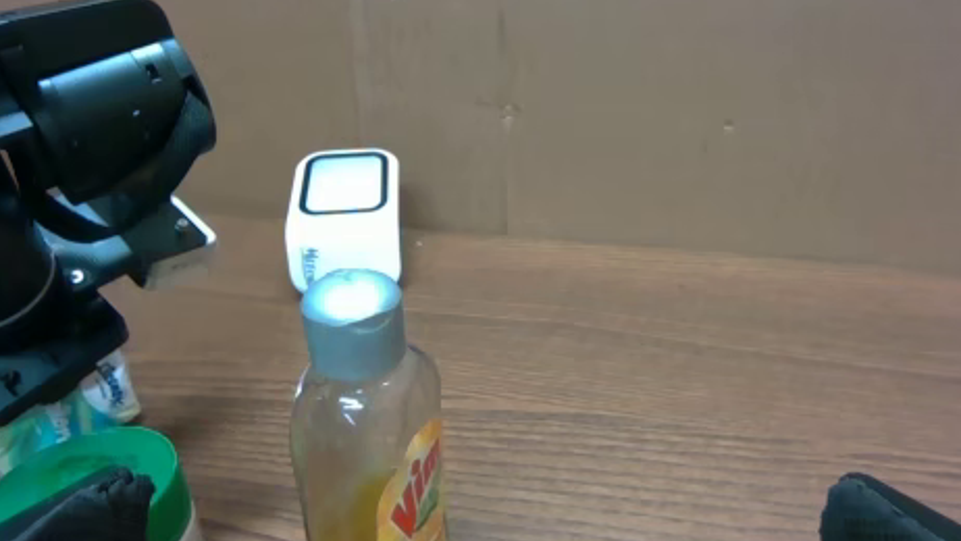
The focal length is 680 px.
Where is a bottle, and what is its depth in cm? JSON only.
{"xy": [367, 423], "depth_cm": 21.1}
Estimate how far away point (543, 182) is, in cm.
63.1
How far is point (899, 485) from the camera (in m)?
0.349
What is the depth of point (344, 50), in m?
0.632
